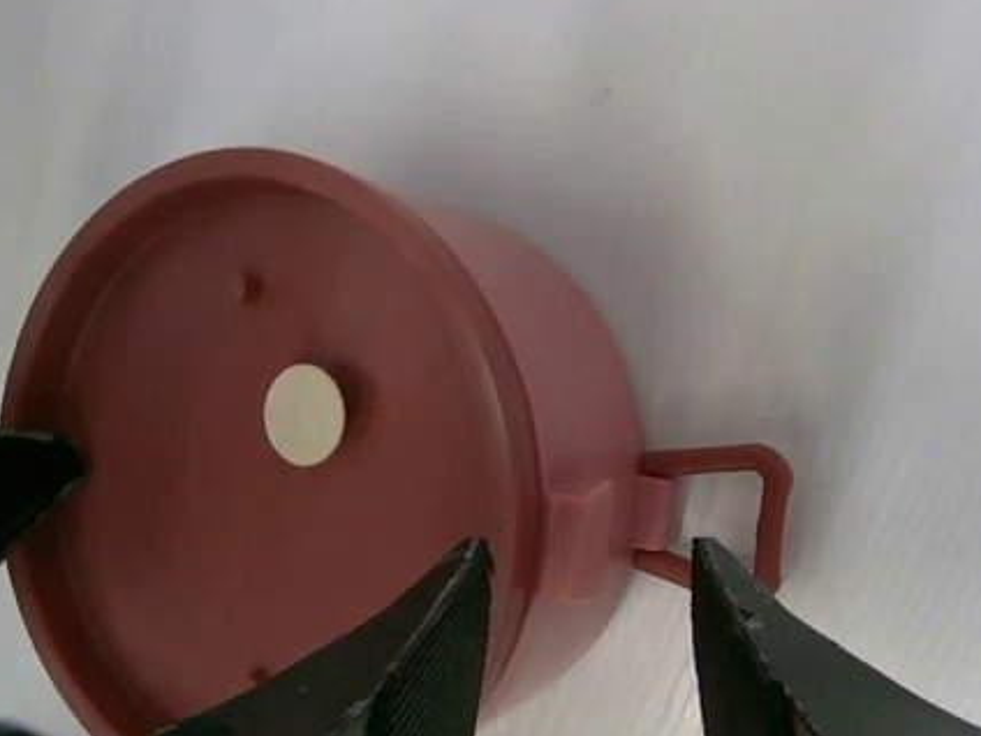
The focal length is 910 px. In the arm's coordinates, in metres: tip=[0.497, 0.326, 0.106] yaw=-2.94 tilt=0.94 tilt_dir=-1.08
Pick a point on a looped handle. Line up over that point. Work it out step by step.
Looped handle: pixel (734, 457)
Where the gripper would land: (709, 516)
Offset right in the image: about 0.007 m
Offset up in the image: about 0.015 m
Image right, in the arm's axes = (cos(yaw), sin(yaw)) = (cos(-2.94), sin(-2.94)) = (-0.980, -0.200)
Image up, in the arm's axes = (-sin(yaw), cos(yaw)) = (0.200, -0.980)
Move = offset right * image right + offset up * image up = 0.007 * (-0.980, -0.200) + 0.015 * (0.200, -0.980) = (-0.004, -0.016) m
Target = tip + move = (0.497, 0.326) + (-0.004, -0.016) = (0.493, 0.310) m
Distance to move = sqrt((-0.004)^2 + (-0.016)^2) = 0.016 m
Lined up before moving (within 0.02 m)? 0.016 < 0.02, so yes
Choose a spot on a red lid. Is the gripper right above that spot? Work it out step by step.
Red lid: pixel (204, 561)
Where the gripper would land: (709, 516)
Offset right in the image: about -0.104 m
Offset up in the image: about -0.009 m
Image right, in the arm's axes = (cos(yaw), sin(yaw)) = (cos(-2.94), sin(-2.94)) = (-0.980, -0.200)
Image up, in the arm's axes = (-sin(yaw), cos(yaw)) = (0.200, -0.980)
Move = offset right * image right + offset up * image up = -0.104 * (-0.980, -0.200) + (-0.009) * (0.200, -0.980) = (0.100, 0.030) m
Target = tip + move = (0.497, 0.326) + (0.100, 0.030) = (0.597, 0.356) m
Distance to move = sqrt(0.100^2 + 0.030^2) = 0.104 m
Lined up (within 0.02 m)? 0.104 >= 0.02, so no
